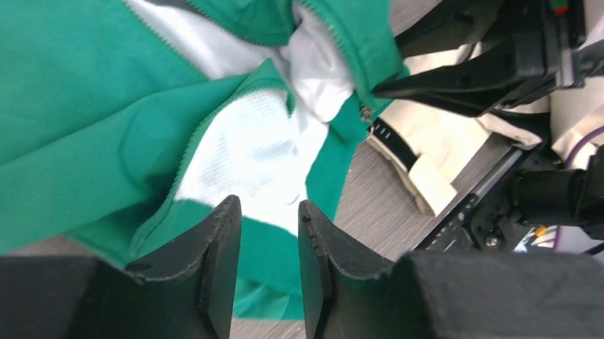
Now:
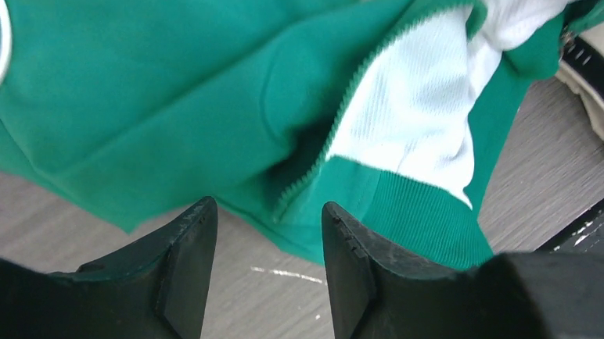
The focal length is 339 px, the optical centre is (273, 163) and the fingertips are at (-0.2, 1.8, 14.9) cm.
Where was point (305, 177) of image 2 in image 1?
[156, 214]
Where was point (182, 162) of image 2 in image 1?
[43, 199]
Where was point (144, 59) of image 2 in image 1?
[17, 114]
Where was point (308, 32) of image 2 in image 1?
[162, 100]
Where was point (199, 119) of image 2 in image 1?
[63, 163]
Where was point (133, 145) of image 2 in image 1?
out of view
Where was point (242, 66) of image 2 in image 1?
[105, 123]
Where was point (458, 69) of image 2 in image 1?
[285, 134]
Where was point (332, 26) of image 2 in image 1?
[182, 97]
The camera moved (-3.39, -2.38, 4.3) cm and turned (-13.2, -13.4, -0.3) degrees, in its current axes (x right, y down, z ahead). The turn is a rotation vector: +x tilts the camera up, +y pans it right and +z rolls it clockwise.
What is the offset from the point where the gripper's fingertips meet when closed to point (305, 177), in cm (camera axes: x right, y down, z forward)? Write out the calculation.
Match in image 1: (156, 214)
Lens distortion: small
Without the rotation = (156, 214) rotated by (13.2, 13.4, 0.3) degrees = (240, 134)
Disparity in x = 240 - 305 = -65 px
Pixels from centre = 240 - 273 = -33 px
Depth = (focal length * move right - pixels from centre * move ahead) / disparity = (339 * (-3.39) - (-33) * 4.3) / (-65) = (-1149.21 - (-141.9)) / (-65) = -1007.31 / (-65) = 15.5 cm
Right of the camera = (x - centre x) * depth / focal length = (305 - 273) * 15.5 / 339 = 1.5 cm
Down from the camera = (y - centre y) * depth / focal length = (177 - 163) * 15.5 / 339 = 0.6 cm
From the fingertips = (right, down, depth) - fingertips = (1.5, 0.6, 15.5) - (-0.2, 1.8, 14.9) = (1.7, -1.2, 0.6) cm
Would the fingertips close on that exact spot? maybe
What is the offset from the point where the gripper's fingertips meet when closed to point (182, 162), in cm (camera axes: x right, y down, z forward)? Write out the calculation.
Match in image 1: (43, 199)
Lens distortion: small
Without the rotation = (43, 199) rotated by (13.2, 13.4, 0.3) degrees = (144, 120)
Disparity in y = 120 - 162 = -42 px
Pixels from centre = 120 - 163 = -43 px
Depth = (focal length * move down - pixels from centre * move ahead) / disparity = (339 * (-2.38) - (-43) * 4.3) / (-42) = (-806.82 - (-184.9)) / (-42) = -621.92 / (-42) = 14.8 cm
Right of the camera = (x - centre x) * depth / focal length = (182 - 273) * 14.8 / 339 = -4.0 cm
Down from the camera = (y - centre y) * depth / focal length = (162 - 163) * 14.8 / 339 = 0.0 cm
From the fingertips = (right, down, depth) - fingertips = (-4.0, 0.0, 14.8) - (-0.2, 1.8, 14.9) = (-3.8, -1.8, -0.1) cm
Would the fingertips close on that exact spot? maybe
